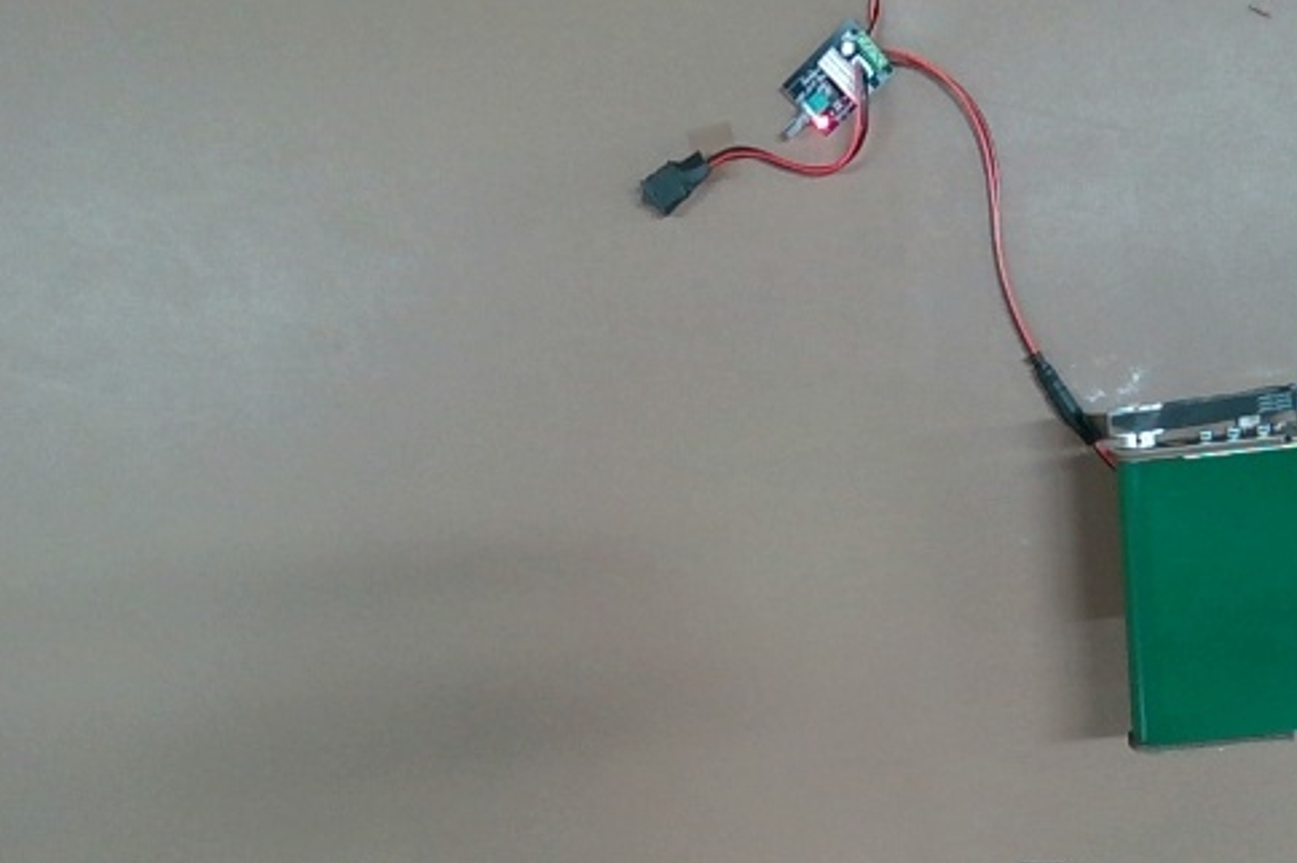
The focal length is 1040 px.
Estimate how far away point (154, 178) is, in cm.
56.6
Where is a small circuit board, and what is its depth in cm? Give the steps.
Pixel: (848, 68)
Edge pixels: (783, 134), (874, 43)
Span in the image = √((874 - 783)² + (134 - 43)²) = 129 px
True span ≈ 6.5 cm
Distance = focal length × true span / span in the image = 1040 × 6.5 / 129 = 52.4 cm
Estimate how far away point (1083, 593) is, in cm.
59.4
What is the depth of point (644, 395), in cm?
58.1
